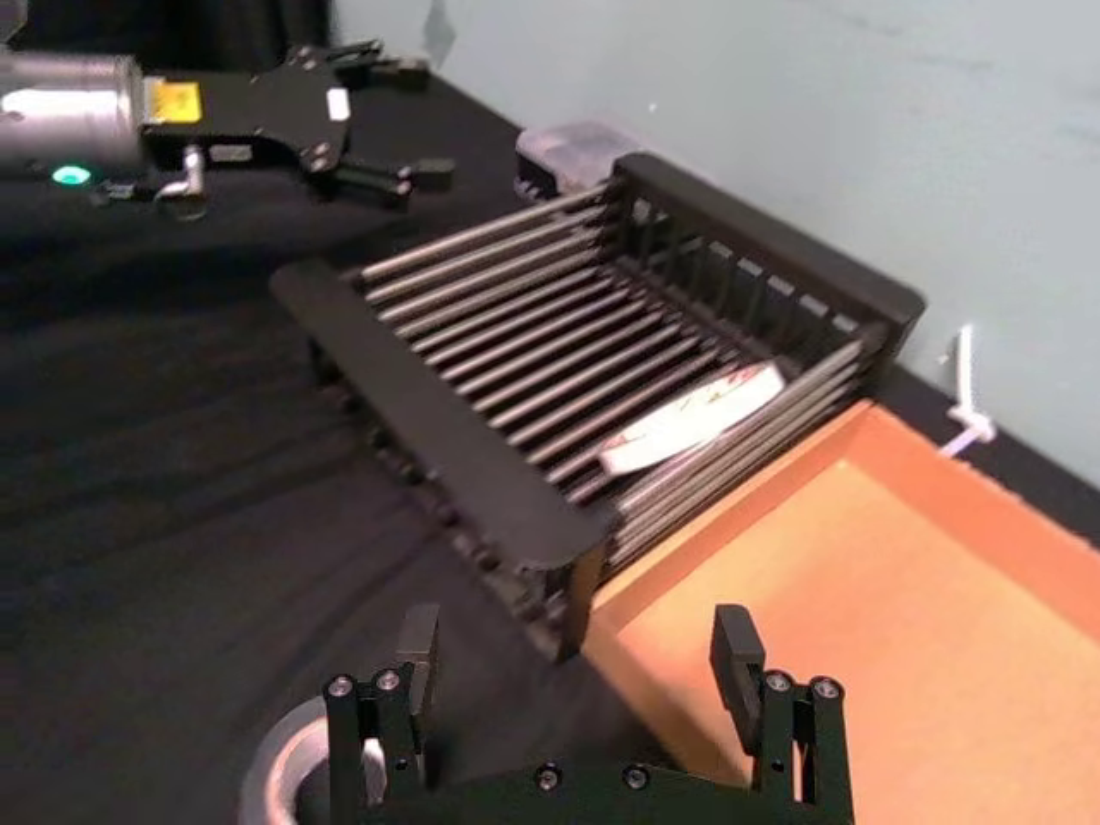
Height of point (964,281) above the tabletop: 6.5 centimeters.
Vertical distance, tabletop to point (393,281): 6.4 centimeters.
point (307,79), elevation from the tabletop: 14.4 centimeters.
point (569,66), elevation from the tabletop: 7.4 centimeters.
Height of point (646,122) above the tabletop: 6.1 centimeters.
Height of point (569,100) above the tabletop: 4.5 centimeters.
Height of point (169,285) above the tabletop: 0.0 centimeters.
